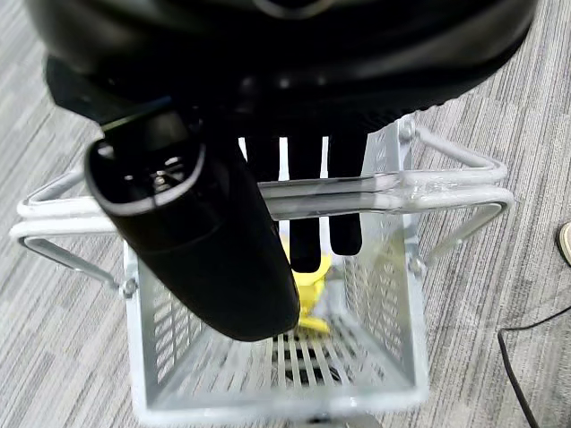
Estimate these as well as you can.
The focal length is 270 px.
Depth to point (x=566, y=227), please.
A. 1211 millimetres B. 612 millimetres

B.

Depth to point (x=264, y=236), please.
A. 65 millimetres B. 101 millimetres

A.

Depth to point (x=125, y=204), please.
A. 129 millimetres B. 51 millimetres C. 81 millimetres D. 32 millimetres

B.

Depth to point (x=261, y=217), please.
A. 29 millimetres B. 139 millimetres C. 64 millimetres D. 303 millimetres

C.

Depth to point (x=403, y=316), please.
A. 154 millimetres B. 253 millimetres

B.

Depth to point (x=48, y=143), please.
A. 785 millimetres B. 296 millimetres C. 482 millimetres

A.

